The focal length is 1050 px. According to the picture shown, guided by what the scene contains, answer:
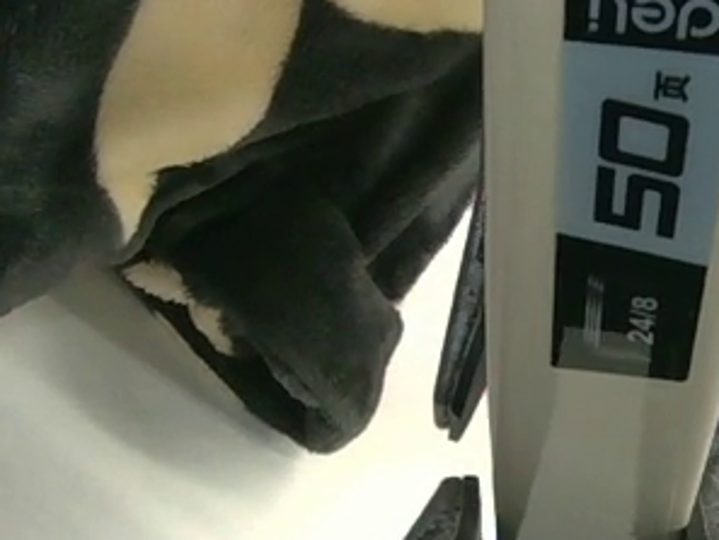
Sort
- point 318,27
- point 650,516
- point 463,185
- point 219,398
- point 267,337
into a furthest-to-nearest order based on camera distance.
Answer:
1. point 219,398
2. point 463,185
3. point 267,337
4. point 318,27
5. point 650,516

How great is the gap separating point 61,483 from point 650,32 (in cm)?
24.4

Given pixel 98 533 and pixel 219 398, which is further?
pixel 219 398

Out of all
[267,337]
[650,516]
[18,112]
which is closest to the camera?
[650,516]

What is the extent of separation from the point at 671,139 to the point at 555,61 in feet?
0.037

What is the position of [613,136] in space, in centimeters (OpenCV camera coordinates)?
(2.0, -1.1, 8.3)

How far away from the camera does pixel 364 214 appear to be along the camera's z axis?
0.301 metres

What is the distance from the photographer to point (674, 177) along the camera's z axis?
0.084 m

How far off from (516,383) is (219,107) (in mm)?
176

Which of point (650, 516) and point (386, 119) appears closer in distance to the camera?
point (650, 516)

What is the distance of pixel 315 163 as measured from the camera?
29.7 cm

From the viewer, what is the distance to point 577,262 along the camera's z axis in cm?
9.2

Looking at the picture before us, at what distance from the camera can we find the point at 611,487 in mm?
110

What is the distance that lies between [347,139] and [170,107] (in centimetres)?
5.3

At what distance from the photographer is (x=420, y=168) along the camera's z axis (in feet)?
0.992

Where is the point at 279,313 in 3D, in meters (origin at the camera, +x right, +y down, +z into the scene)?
(-0.020, 0.012, 0.293)

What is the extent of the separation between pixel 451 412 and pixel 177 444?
157mm

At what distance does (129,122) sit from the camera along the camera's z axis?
0.845ft

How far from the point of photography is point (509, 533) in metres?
0.120

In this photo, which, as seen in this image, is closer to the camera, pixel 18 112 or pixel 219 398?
pixel 18 112

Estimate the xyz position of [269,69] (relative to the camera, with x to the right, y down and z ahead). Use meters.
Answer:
(-0.020, -0.048, 0.267)

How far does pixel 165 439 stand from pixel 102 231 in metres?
0.075

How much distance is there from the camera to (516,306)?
97 mm
